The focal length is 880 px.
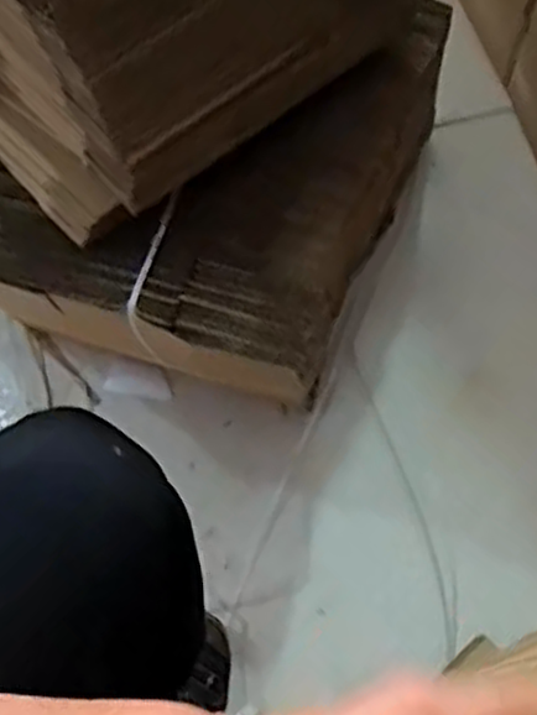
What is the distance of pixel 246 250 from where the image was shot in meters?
0.684

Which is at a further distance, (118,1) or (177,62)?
(177,62)

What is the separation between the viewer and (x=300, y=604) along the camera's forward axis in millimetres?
801

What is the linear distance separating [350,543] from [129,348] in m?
0.280

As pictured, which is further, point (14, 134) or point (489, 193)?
point (489, 193)

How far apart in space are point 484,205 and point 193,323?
458mm

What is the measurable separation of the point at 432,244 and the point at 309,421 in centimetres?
25.0

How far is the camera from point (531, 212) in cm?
96.1

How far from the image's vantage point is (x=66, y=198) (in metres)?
0.640

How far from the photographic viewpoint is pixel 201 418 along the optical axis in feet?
2.808

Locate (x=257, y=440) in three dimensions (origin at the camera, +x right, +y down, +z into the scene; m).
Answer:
(-0.011, 0.079, 0.844)

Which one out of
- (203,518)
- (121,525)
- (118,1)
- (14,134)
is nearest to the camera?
(121,525)

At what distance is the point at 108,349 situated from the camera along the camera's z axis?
0.858 metres

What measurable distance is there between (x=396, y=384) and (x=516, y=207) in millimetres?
259

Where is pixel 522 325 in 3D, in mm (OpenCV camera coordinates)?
(256, -33, 906)

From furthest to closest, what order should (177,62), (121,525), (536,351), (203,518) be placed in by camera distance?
(536,351), (203,518), (177,62), (121,525)

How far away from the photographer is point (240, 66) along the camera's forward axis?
1.982 feet

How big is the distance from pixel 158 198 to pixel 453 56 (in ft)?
1.800

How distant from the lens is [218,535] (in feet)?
2.643

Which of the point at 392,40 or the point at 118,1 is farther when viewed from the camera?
the point at 392,40

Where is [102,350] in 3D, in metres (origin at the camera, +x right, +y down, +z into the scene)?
(-0.165, -0.007, 0.862)

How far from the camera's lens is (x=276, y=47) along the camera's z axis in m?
0.615

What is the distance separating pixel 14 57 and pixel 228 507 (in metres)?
0.435
